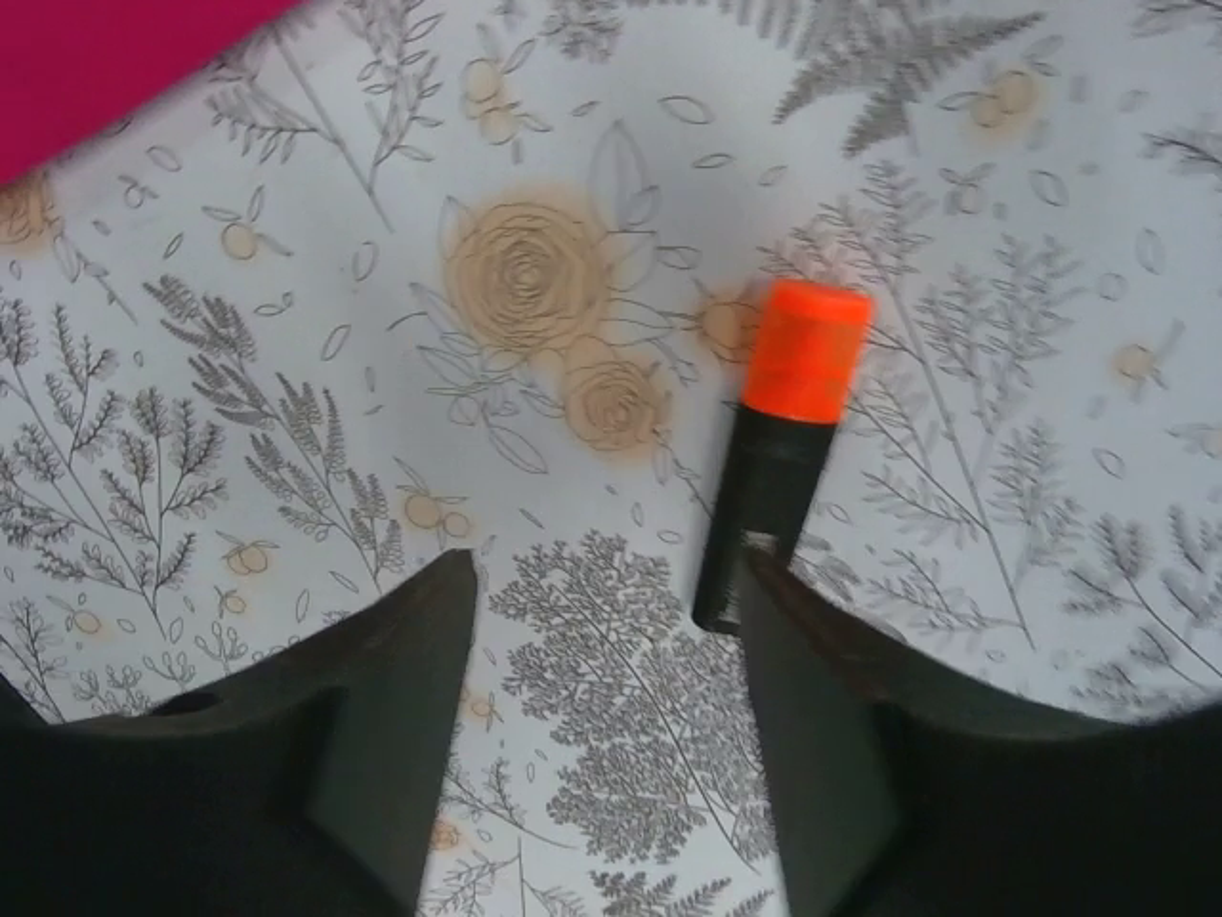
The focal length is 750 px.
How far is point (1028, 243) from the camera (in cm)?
18.7
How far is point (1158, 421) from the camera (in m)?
0.204
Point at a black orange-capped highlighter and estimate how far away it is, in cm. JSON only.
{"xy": [812, 329], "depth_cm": 18.3}
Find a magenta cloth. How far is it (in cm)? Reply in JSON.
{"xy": [83, 62], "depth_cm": 16.9}
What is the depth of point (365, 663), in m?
0.087
